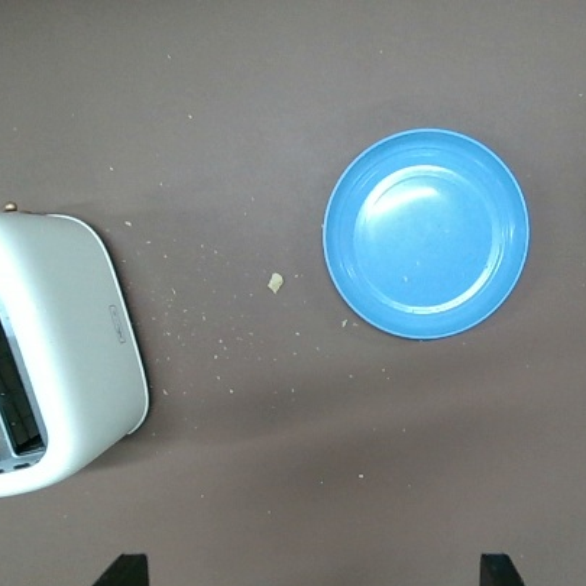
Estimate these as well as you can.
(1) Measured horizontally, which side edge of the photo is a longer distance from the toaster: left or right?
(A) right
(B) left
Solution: (A) right
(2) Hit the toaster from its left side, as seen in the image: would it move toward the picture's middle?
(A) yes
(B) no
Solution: (A) yes
